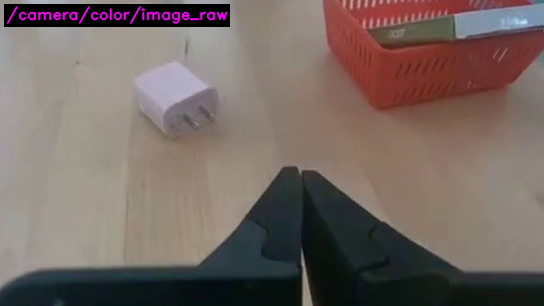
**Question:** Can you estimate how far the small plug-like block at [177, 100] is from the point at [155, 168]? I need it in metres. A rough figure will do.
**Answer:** Approximately 0.04m.

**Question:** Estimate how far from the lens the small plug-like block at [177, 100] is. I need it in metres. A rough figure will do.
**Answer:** Approximately 0.24m.

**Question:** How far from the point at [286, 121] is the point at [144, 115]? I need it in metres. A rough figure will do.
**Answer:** Approximately 0.10m.

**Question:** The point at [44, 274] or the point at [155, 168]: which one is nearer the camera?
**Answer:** The point at [44, 274].

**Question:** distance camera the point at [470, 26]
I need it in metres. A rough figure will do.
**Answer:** Approximately 0.24m.

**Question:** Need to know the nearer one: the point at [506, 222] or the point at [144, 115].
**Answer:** The point at [506, 222].

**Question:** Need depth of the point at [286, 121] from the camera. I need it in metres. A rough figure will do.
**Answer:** Approximately 0.27m.

